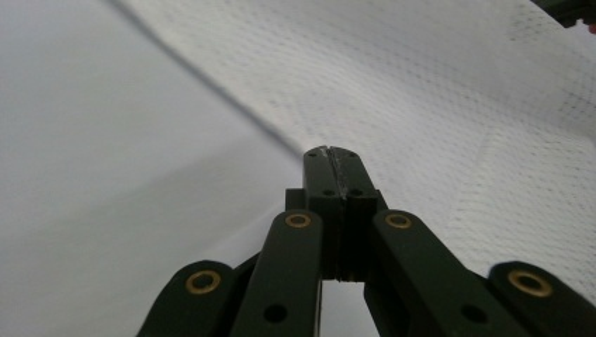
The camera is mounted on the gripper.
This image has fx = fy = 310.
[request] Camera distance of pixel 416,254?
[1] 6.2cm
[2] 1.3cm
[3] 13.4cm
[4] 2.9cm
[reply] 1
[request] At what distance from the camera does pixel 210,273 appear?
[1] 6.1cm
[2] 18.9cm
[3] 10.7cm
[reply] 1
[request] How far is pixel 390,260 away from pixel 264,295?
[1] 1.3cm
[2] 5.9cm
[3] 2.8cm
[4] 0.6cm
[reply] 3
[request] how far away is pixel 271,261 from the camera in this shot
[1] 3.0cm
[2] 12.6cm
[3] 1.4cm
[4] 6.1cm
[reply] 4
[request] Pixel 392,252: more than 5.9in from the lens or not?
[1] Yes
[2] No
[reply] 2
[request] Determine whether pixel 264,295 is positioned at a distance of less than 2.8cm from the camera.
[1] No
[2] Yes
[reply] 1
